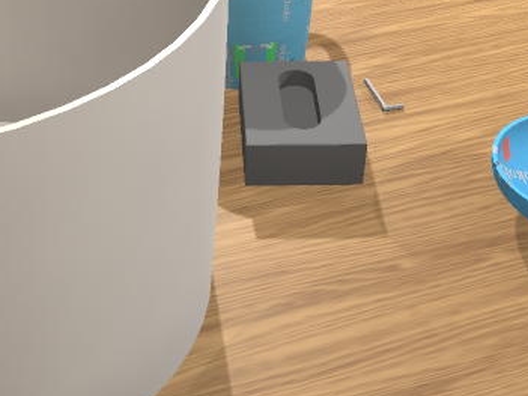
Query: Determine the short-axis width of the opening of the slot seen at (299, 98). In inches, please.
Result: About 0.8 inches.
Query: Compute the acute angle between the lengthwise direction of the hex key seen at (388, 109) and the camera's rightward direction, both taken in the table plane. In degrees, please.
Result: About 74 degrees.
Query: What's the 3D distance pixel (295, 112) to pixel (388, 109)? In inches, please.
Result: About 2.4 inches.
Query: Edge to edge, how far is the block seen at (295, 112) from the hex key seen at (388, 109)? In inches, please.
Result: About 0.7 inches.
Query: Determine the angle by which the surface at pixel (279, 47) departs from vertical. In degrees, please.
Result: About 3 degrees.
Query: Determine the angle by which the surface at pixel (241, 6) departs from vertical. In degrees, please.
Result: About 1 degree.
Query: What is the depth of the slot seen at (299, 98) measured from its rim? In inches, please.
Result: About 0.4 inches.
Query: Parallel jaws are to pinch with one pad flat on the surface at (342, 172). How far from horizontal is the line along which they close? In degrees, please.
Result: About 0 degrees.
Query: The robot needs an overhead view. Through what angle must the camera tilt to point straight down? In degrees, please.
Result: About 51 degrees.
